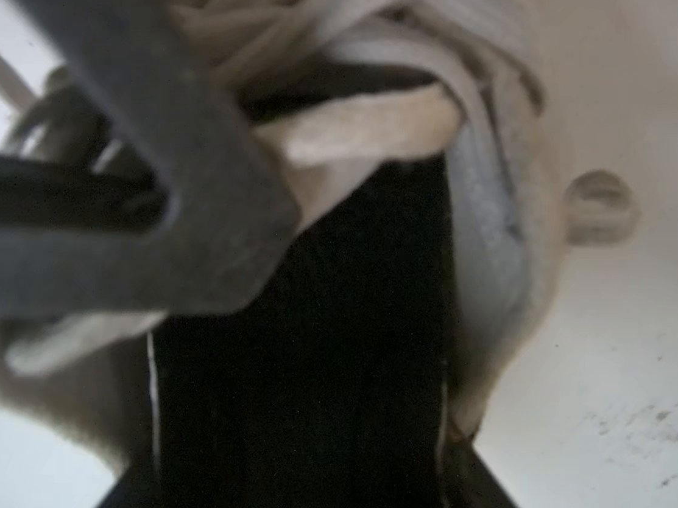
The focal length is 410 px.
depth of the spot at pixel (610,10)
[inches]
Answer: Around 5.7 in.
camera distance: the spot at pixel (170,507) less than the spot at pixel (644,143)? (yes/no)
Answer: Yes
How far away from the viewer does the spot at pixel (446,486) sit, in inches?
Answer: Maybe 3.3 in.
